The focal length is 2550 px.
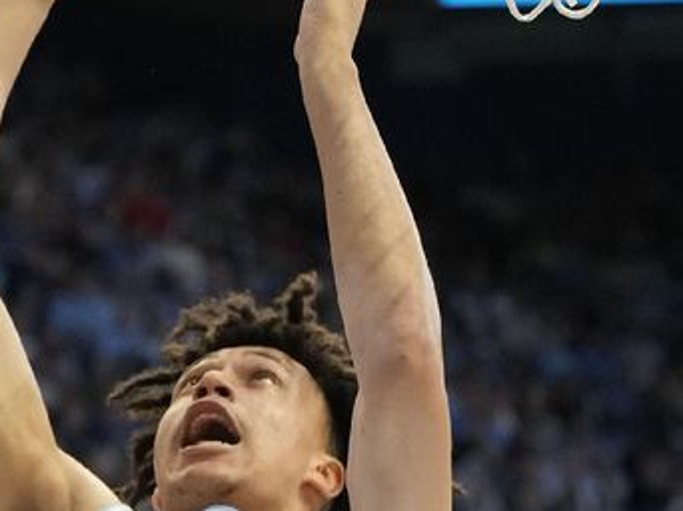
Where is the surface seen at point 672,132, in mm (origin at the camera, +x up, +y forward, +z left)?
(820, 17153, -2205)

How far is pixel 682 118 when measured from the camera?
1711cm

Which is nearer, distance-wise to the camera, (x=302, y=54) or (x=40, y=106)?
(x=302, y=54)

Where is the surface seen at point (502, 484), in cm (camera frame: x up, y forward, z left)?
(-119, 1333, -84)

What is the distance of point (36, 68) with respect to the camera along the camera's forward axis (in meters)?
16.3

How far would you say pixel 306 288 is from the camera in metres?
3.35

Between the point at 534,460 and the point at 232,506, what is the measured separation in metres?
10.8

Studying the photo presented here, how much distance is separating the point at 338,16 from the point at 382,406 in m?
0.49

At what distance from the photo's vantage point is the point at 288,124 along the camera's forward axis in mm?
17081

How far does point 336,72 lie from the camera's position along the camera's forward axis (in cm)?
295

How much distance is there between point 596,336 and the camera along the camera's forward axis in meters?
15.7

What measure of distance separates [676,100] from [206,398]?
46.9ft

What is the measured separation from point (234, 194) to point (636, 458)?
10.4 feet

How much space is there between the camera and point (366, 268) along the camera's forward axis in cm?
286

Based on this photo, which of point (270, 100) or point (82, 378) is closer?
point (82, 378)

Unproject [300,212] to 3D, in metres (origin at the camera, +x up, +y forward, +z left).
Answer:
(0.27, 16.13, 0.26)

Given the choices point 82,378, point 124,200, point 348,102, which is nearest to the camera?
point 348,102

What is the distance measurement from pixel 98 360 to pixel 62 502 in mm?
9764

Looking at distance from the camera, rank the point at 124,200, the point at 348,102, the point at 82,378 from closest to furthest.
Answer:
the point at 348,102 → the point at 82,378 → the point at 124,200

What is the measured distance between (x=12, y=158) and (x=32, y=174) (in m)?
0.16

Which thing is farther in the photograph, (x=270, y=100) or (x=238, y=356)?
(x=270, y=100)

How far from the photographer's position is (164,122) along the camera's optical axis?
16423 millimetres

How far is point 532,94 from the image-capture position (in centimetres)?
1726
